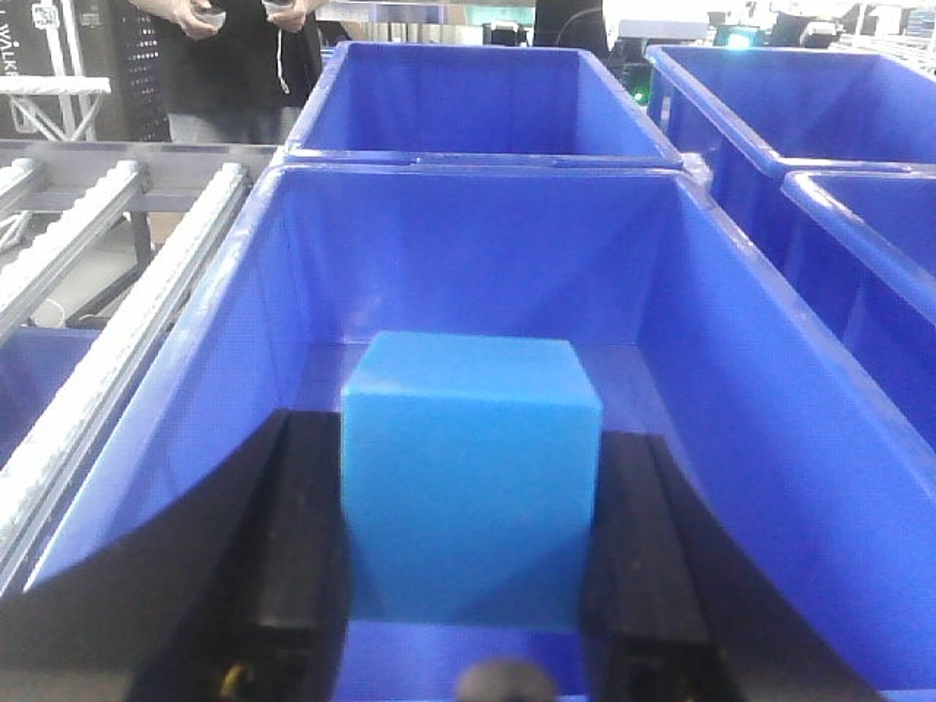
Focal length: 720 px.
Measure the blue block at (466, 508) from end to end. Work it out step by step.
True size ≈ 4.3 cm
Edges: (461, 622), (475, 336)
Size in pixels = sqrt((475 - 461)^2 + (622 - 336)^2) = 286 px
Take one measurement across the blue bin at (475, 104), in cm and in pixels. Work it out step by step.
True size ≈ 33.9 cm
Edges: (308, 102), (639, 107)
Size in pixels = sqrt((639 - 308)^2 + (107 - 102)^2) = 331 px
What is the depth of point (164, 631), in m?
0.06
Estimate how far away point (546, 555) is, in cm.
10.0
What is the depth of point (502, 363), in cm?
10.3
